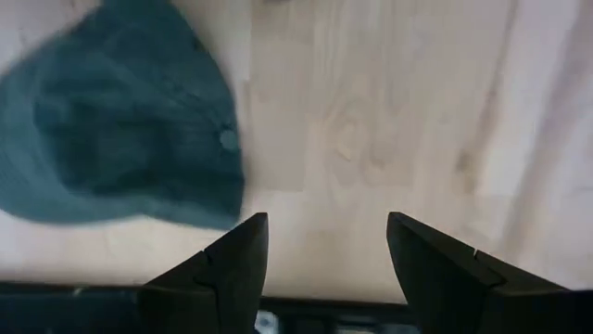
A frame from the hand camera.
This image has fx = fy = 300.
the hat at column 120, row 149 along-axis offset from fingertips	116mm
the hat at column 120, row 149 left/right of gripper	Left
